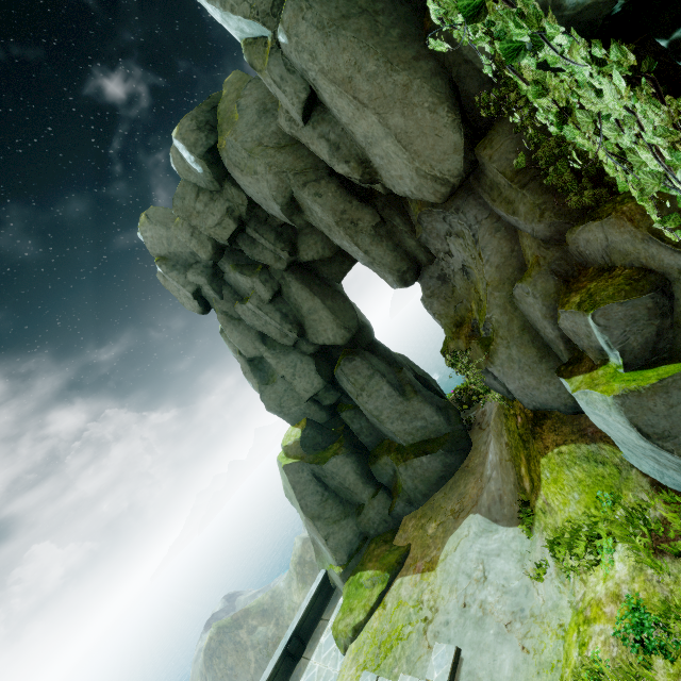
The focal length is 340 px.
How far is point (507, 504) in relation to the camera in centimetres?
987

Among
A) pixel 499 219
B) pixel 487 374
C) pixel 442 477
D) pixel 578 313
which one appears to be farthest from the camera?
pixel 442 477

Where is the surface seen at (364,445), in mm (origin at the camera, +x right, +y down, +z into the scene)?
(1279, 5598, 18188)

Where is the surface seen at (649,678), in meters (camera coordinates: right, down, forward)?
(3.71, 4.05, 4.08)

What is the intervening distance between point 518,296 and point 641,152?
16.6 feet

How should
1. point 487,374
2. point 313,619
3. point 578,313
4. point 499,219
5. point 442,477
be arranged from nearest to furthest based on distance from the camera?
1. point 578,313
2. point 499,219
3. point 487,374
4. point 442,477
5. point 313,619

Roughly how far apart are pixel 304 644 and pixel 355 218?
17799mm

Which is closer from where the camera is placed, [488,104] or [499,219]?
[488,104]

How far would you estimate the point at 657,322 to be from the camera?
4.78 metres

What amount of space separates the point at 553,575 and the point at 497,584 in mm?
1763

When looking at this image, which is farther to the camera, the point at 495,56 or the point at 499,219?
the point at 499,219

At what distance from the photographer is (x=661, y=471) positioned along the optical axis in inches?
217

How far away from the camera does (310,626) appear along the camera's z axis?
608 inches

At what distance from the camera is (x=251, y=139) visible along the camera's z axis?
10312 millimetres

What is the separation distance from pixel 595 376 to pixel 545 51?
15.8 ft

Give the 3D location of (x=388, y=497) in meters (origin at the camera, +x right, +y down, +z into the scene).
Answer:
(2.25, 7.30, 15.84)

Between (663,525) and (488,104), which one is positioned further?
(488,104)

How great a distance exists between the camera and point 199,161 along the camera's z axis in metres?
11.3

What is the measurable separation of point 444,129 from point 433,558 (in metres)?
12.3

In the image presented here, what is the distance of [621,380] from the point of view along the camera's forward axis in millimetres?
5070

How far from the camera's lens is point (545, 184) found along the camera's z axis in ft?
19.6

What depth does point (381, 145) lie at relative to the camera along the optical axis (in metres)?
7.52

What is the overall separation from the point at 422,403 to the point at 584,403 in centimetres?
963
